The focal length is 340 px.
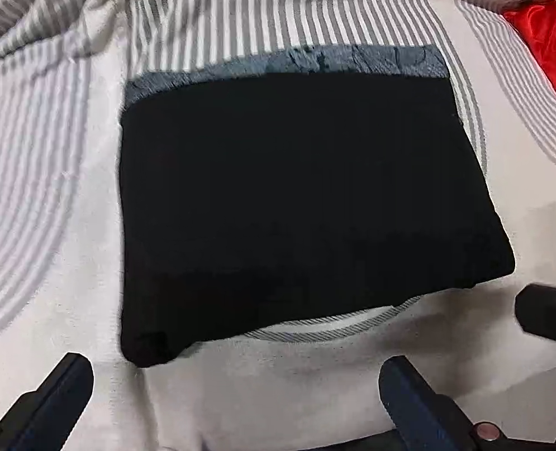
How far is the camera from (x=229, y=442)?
265 millimetres

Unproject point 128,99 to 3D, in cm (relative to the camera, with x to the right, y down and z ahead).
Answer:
(-11.4, -10.2, 23.8)

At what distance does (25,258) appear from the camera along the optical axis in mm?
247

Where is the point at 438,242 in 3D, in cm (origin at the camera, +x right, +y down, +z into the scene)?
(10.6, 0.9, 20.8)

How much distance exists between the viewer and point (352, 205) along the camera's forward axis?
0.211 m

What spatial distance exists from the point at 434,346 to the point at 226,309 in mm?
201

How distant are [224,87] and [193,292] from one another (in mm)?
141

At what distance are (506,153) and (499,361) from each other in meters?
0.218

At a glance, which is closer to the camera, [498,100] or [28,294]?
[28,294]

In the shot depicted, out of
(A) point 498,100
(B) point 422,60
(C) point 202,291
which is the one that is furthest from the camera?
(A) point 498,100

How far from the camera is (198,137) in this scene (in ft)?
0.713

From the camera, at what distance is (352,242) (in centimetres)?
20.6

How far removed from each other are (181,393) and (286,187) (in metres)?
0.195

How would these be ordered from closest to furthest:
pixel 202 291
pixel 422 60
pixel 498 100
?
pixel 202 291
pixel 422 60
pixel 498 100

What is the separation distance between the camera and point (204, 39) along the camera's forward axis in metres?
0.317

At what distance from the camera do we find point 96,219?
0.275 meters

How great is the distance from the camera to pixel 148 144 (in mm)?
218

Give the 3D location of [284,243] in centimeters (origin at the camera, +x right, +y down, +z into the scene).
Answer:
(0.4, 1.0, 20.5)

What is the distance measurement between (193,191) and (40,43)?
0.300 meters

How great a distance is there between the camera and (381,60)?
235 millimetres

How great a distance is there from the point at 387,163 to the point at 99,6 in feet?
1.097

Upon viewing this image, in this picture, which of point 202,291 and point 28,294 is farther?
point 28,294

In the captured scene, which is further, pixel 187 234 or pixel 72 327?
pixel 72 327
